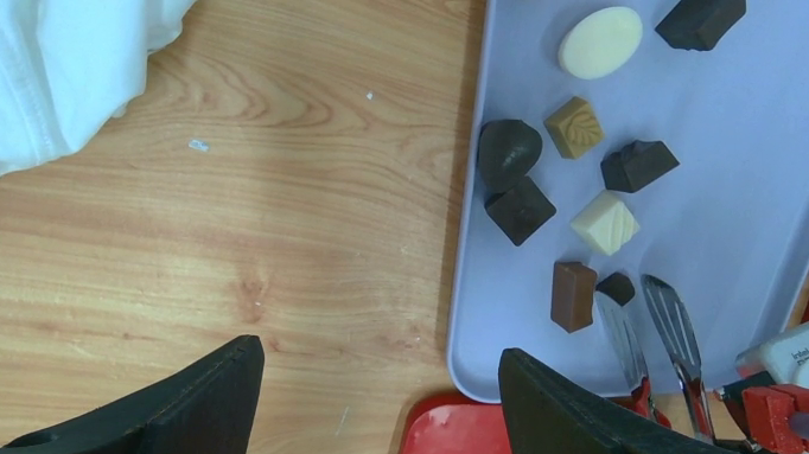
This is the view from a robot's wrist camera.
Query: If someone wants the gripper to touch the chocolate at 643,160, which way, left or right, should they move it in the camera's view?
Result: right
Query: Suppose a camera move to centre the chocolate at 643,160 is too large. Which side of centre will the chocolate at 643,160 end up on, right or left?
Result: left
